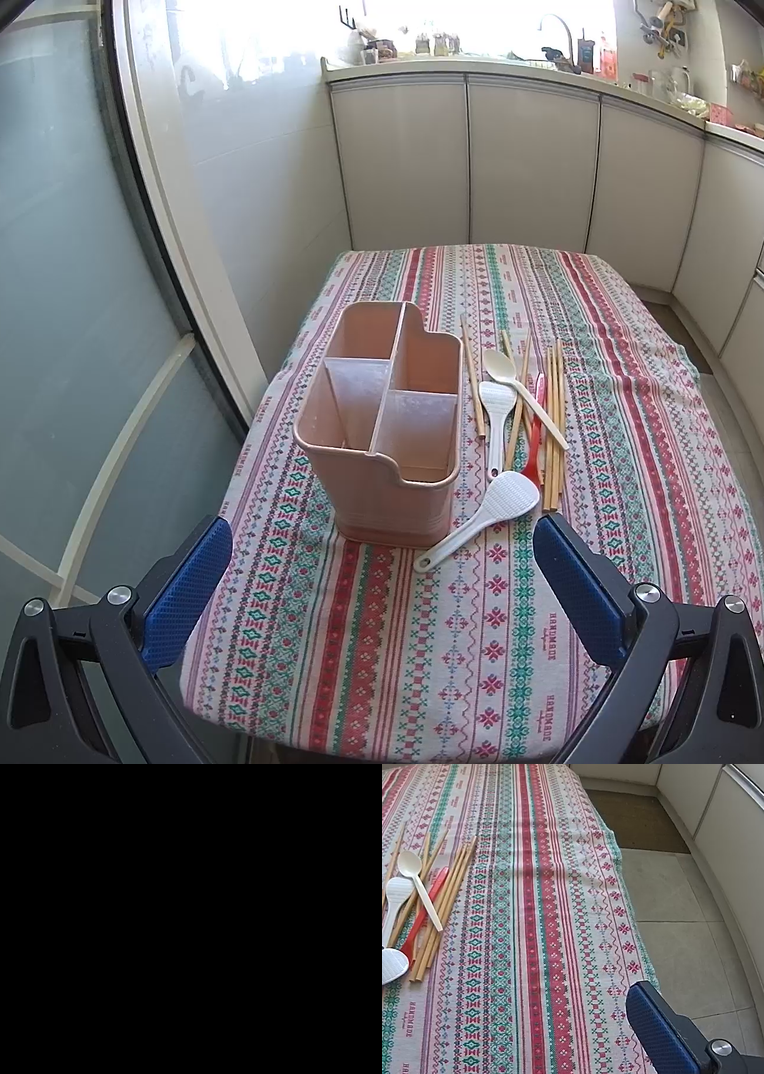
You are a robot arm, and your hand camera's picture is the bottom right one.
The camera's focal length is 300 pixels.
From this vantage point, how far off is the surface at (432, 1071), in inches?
9.8 in.

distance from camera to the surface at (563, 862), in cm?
45.7 cm.

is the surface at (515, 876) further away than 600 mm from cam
No.

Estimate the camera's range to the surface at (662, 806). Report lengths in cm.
126.8 cm.

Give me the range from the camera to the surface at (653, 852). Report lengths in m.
1.049 m.

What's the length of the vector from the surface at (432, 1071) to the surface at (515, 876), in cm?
27.9 cm.

